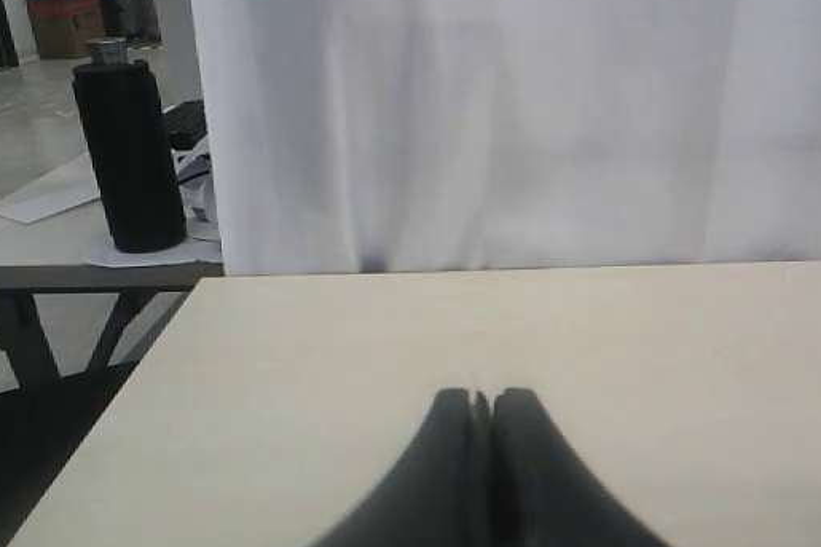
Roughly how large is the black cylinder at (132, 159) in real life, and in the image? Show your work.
True span ≈ 17.3 cm
Edge pixels: (109, 64), (154, 251)
Span in the image = √((154 − 109)² + (251 − 64)²) = 192 px
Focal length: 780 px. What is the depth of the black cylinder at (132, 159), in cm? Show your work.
Depth = focal length × true span ÷ span in the image = 780 × 17.3 ÷ 192 = 70.3 cm
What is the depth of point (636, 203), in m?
0.667
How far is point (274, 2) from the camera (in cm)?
57.9
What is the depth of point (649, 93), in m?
0.622
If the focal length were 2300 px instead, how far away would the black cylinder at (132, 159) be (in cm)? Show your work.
Depth = focal length × true span ÷ span in the image = 2300 × 17.3 ÷ 192 = 207.2 cm
